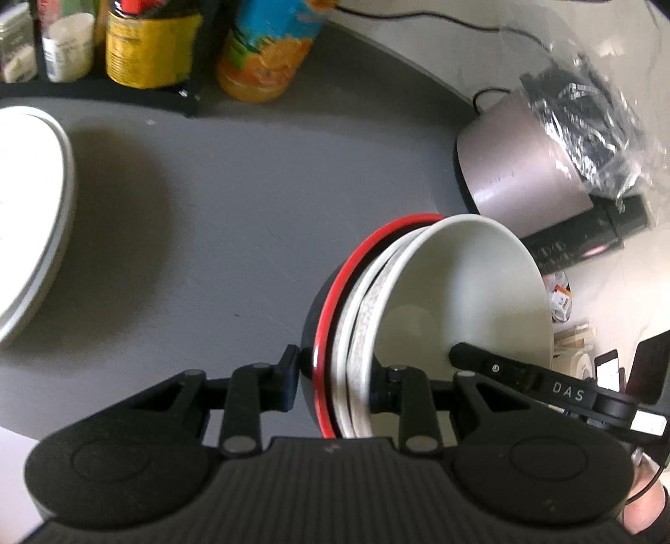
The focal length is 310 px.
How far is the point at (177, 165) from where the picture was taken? The point at (177, 165) sits about 24.1 cm away.
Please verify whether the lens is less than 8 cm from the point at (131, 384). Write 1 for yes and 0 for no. 0
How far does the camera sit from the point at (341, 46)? Close to 36.1 cm.
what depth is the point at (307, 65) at Close to 34.8 cm.
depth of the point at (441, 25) The point at (441, 25) sits about 32.0 cm away.
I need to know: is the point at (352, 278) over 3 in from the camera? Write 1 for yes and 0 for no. 1
